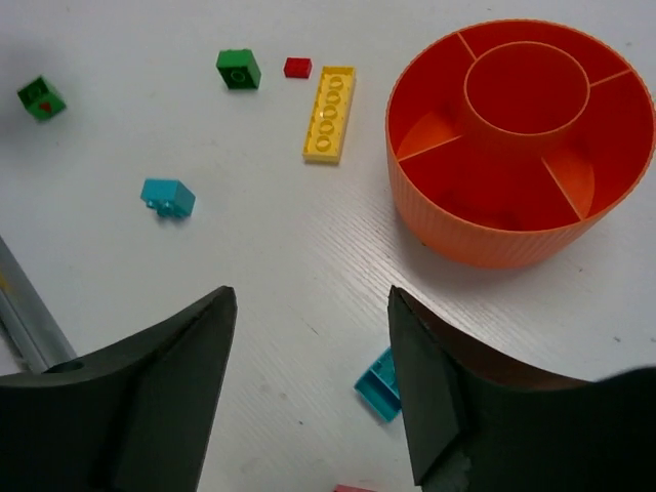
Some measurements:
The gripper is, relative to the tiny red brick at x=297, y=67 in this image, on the right.
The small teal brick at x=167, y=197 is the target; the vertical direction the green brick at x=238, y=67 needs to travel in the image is down.
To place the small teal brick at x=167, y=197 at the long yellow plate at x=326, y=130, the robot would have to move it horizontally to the right in the image.
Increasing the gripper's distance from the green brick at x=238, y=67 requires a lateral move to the right.
